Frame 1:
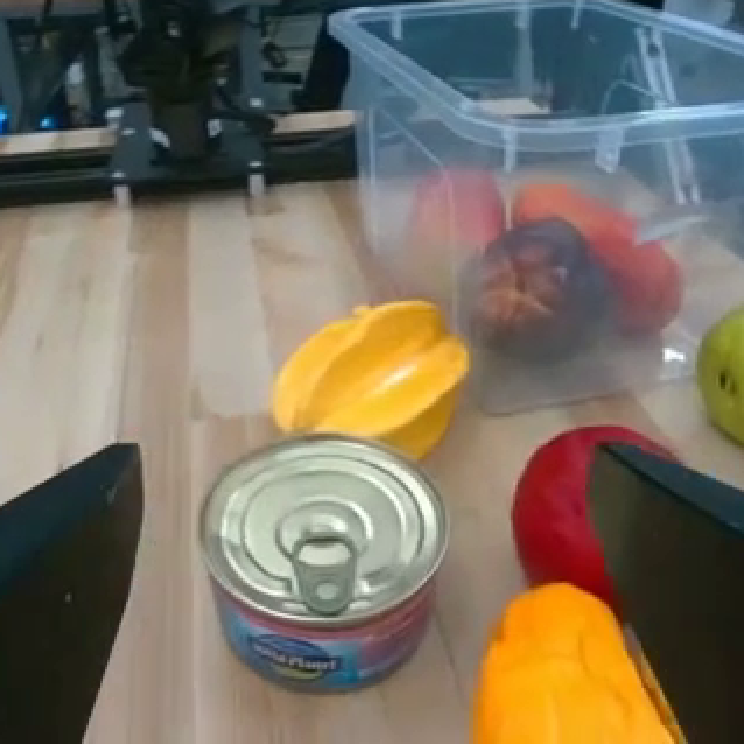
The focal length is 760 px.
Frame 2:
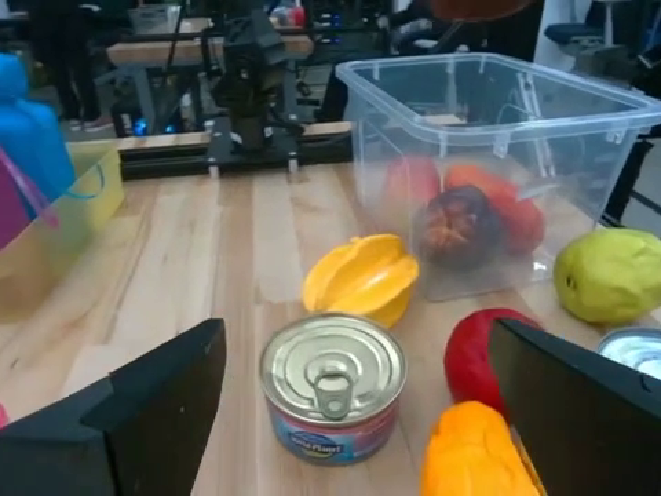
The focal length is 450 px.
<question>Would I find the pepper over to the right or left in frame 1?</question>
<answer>right</answer>
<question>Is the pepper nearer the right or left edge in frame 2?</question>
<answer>right</answer>
